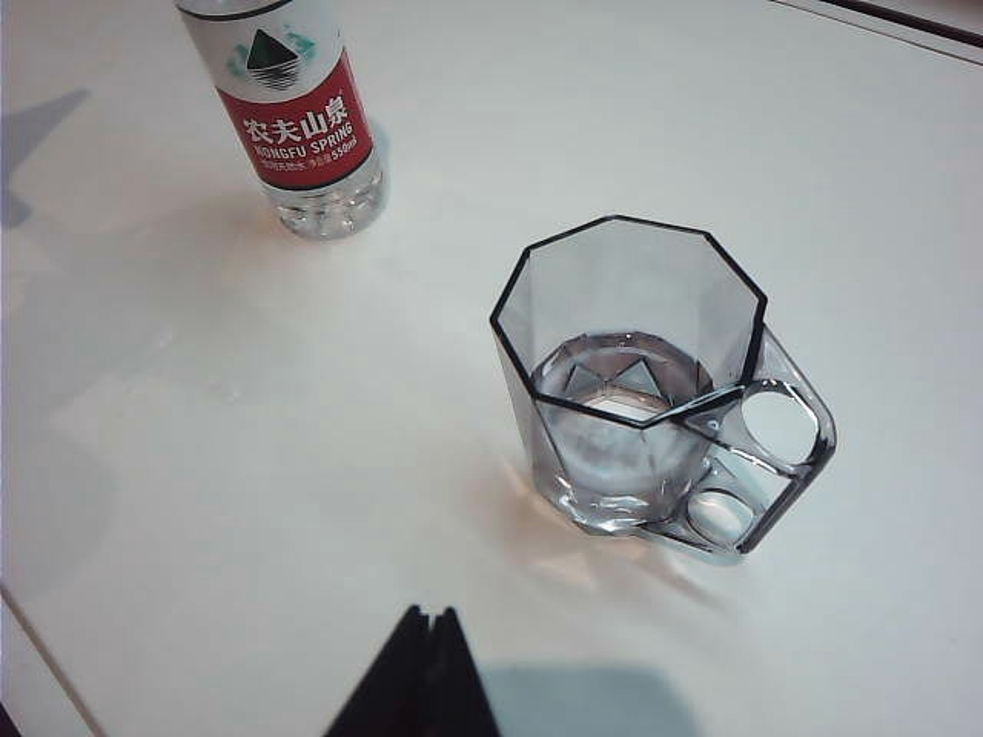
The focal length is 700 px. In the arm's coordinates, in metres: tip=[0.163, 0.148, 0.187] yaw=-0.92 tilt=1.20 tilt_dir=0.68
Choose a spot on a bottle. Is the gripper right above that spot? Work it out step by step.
Bottle: at (274, 57)
Spot straight below the gripper: below the picture
Offset right in the picture ≈ -0.092 m
Offset up in the picture ≈ 0.241 m
Picture right, in the arm's axes = (cos(yaw), sin(yaw)) = (cos(-0.92), sin(-0.92)) = (0.606, -0.796)
Picture up, in the arm's axes = (-sin(yaw), cos(yaw)) = (0.796, 0.606)
Move = offset right × picture right + offset up × picture up = -0.092 × (0.606, -0.796) + 0.241 × (0.796, 0.606) = (0.136, 0.219) m
New position = tip + move = (0.163, 0.148) + (0.136, 0.219) = (0.299, 0.367) m
Length of the move = √(0.136² + 0.219²) = 0.258 m
Lined up (within 0.02 m)? 0.258 ≥ 0.02, so no
